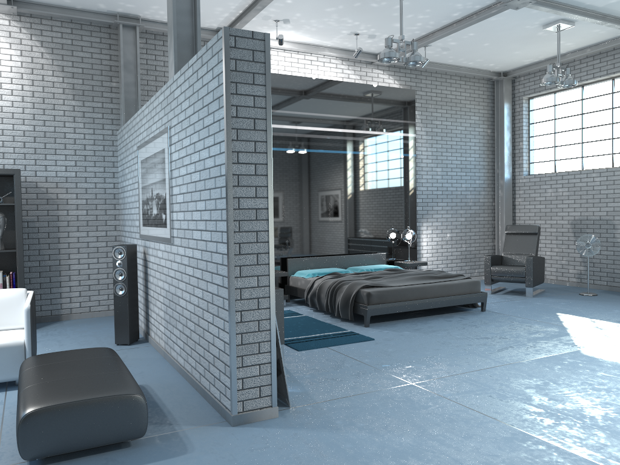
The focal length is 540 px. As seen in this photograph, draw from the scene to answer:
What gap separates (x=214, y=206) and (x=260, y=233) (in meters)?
0.39

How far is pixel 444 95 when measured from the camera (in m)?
9.97

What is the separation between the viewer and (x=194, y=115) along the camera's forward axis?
13.0 ft

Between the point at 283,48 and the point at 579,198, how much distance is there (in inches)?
221

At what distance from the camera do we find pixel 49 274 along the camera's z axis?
22.8 ft

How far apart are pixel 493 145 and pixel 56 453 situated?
958 centimetres

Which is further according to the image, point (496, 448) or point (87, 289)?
point (87, 289)

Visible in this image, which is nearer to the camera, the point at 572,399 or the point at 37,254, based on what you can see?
the point at 572,399

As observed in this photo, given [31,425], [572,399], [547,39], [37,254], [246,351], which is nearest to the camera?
[31,425]

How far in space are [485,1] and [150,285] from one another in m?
5.37

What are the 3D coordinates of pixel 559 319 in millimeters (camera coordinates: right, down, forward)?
(3034, 1063, 6524)

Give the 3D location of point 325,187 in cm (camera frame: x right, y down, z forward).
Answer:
(25, -73, 865)

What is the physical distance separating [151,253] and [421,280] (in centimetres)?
348

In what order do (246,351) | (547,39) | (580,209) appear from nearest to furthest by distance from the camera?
(246,351), (547,39), (580,209)

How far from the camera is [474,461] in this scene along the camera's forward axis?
2859 mm

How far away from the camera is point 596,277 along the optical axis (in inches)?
354

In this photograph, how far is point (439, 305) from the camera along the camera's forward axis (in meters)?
6.76

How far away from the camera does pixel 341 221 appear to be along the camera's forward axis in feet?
28.9

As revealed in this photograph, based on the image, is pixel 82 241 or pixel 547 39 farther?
pixel 547 39

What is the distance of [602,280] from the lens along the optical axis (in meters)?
8.92

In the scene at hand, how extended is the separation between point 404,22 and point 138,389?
6263 millimetres

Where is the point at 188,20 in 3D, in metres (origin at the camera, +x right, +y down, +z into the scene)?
(-1.06, -1.85, 4.70)

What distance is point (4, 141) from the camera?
6.68 meters
